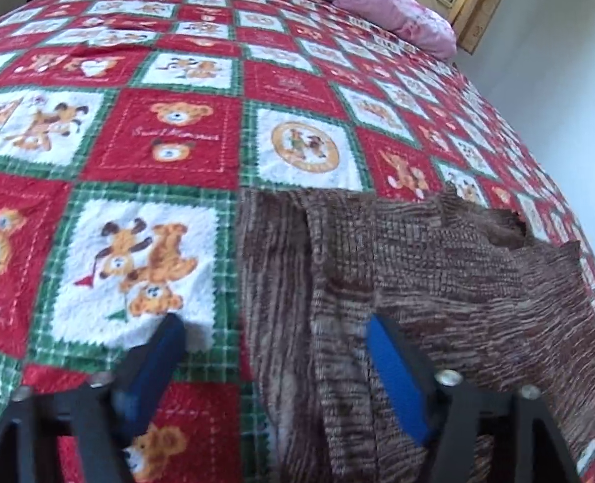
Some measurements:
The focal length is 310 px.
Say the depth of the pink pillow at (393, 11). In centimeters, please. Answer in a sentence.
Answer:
From the viewpoint of this photo, the pink pillow at (393, 11) is 86.1 cm away.
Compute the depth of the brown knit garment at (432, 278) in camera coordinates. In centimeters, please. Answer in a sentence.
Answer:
From where the picture was taken, the brown knit garment at (432, 278) is about 16.4 cm away.
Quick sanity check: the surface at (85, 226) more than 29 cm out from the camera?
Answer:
no
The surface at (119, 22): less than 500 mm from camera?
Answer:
yes
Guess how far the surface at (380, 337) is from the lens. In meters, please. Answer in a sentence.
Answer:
The surface at (380, 337) sits 0.098 m from the camera.
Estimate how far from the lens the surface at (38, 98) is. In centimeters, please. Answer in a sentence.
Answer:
The estimated depth of the surface at (38, 98) from the camera is 14.5 cm.
